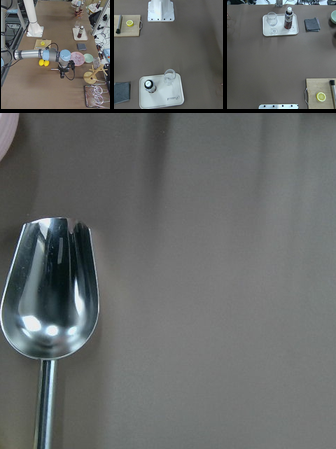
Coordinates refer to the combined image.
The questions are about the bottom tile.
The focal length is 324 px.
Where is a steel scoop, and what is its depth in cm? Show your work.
Pixel: (50, 295)
Endpoints: (0, 322), (85, 341)
Span in the image = √((85 − 0)² + (341 − 322)²) = 87 px
True span ≈ 8.4 cm
Depth = focal length × true span ÷ span in the image = 324 × 8.4 ÷ 87 = 31.3 cm
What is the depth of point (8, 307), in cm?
31.8
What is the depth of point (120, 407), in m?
0.359
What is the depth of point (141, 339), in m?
0.355
